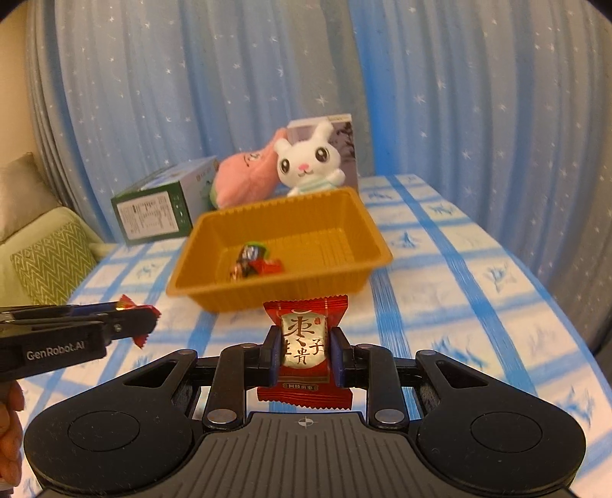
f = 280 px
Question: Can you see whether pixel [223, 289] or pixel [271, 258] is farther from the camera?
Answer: Pixel [271, 258], it's more distant.

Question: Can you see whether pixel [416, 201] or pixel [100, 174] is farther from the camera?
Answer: Pixel [100, 174], it's more distant.

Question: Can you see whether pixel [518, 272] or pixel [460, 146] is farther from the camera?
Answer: Pixel [460, 146], it's more distant.

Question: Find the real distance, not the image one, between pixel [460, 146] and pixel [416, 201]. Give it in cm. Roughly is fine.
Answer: My estimate is 28 cm.

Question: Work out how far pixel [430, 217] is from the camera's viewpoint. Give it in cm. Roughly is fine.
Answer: It's roughly 51 cm from the lens.

